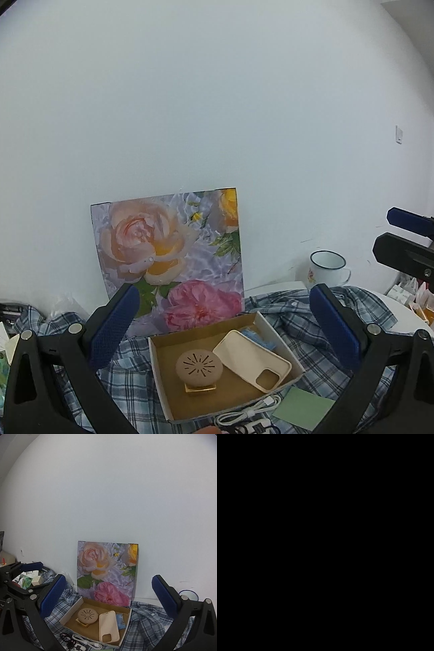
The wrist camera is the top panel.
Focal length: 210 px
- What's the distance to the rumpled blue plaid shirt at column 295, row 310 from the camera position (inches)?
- 15.5 in
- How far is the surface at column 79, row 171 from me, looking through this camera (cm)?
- 32.7 cm
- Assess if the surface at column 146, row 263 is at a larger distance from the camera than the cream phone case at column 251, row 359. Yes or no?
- yes
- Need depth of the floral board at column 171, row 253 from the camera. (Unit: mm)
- 393 mm
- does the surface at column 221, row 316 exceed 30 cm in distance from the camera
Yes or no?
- yes
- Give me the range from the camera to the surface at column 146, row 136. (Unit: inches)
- 14.1 in
